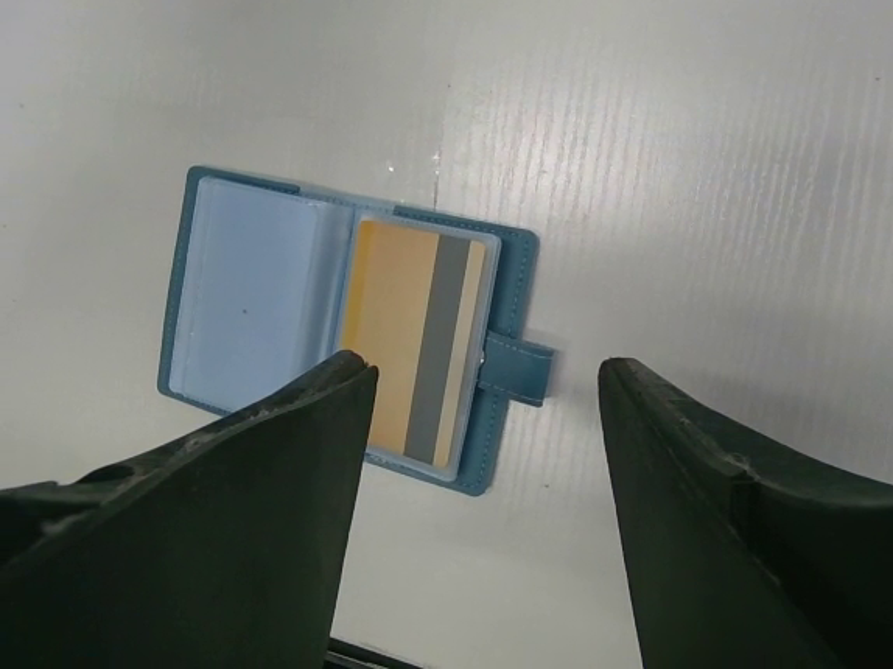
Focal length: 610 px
Operator: Distance the end effector must still advance to come level with the card holder at pixel x=265, y=255 (cm)? Digits only.
Robot: 9.0
Operator: Operator question: is the card holder at pixel x=265, y=255 on the right of the gripper?
Robot: no
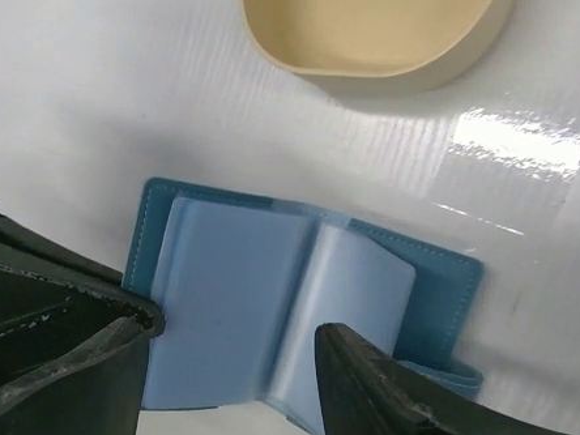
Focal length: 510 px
Operator: Distance the end effector must still advance to come level with the card holder at pixel x=246, y=271 (cm)? Digits only.
Robot: 5.5
Operator: Operator question: is the tan oblong tray at pixel x=405, y=21 on the right of the gripper?
Robot: yes
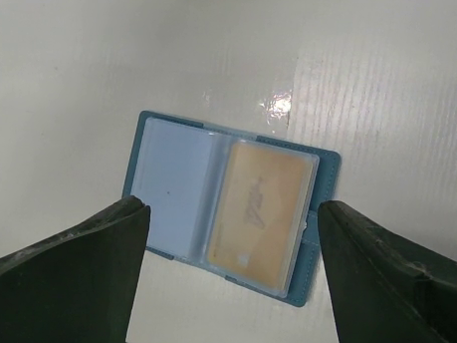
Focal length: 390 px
Operator: Distance the end effector must still advance to come level with the tan card at pixel x=266, y=182 (cm)? Digits only.
Robot: 7.6
Operator: Operator question: is the tan card at pixel x=266, y=182 on the right of the gripper?
Robot: yes
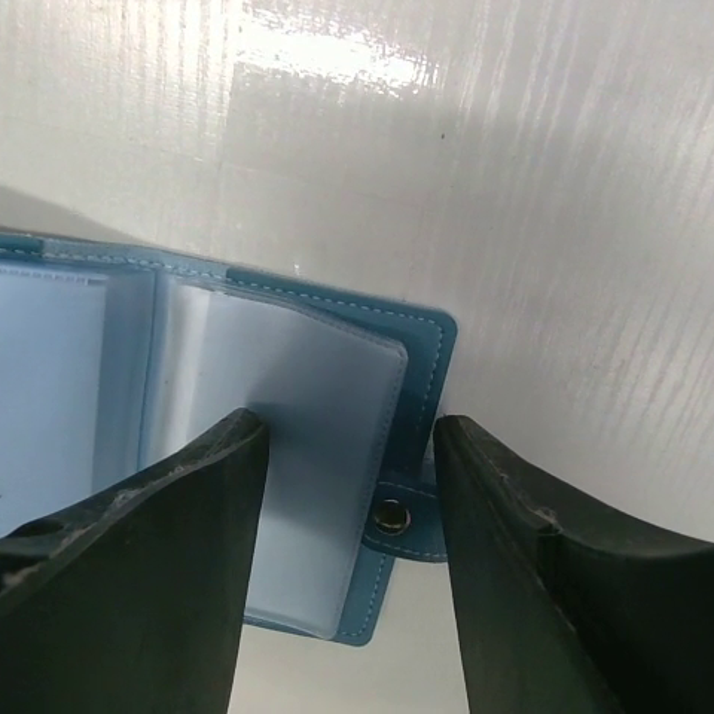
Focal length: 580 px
Operator: Operator question: is the card holder at pixel x=101, y=353 on the right of the gripper?
Robot: no
